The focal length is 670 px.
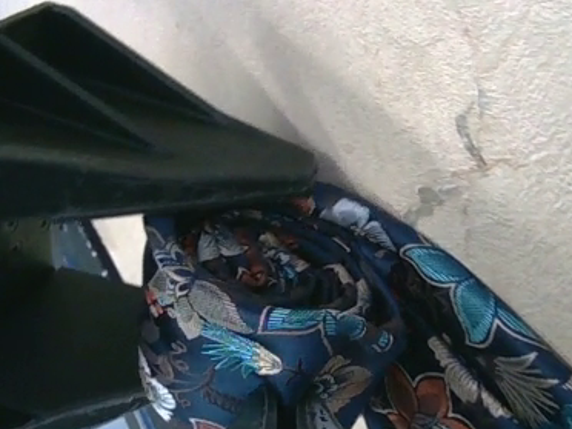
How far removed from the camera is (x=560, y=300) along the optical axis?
0.397 feet

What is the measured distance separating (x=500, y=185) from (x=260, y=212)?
5.9cm

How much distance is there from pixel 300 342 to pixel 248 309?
0.012 meters

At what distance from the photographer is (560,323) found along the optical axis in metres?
0.122

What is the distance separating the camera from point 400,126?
147mm

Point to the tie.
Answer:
[360, 323]

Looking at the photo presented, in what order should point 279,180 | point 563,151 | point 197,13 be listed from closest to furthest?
point 563,151 → point 279,180 → point 197,13

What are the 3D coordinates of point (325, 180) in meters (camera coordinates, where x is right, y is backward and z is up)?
(0.011, -0.179, 0.009)

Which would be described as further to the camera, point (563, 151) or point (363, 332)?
point (363, 332)

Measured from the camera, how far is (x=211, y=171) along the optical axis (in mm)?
151

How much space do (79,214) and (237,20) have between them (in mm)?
85

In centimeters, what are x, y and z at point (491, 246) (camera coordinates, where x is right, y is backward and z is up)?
(4.1, -13.3, -0.7)

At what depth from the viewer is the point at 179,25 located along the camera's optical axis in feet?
0.763

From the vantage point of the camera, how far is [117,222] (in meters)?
0.387

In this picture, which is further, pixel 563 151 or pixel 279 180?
pixel 279 180

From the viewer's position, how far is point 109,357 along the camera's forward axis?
0.188 m

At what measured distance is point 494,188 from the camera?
128 millimetres

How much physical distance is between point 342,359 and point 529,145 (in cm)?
5.6
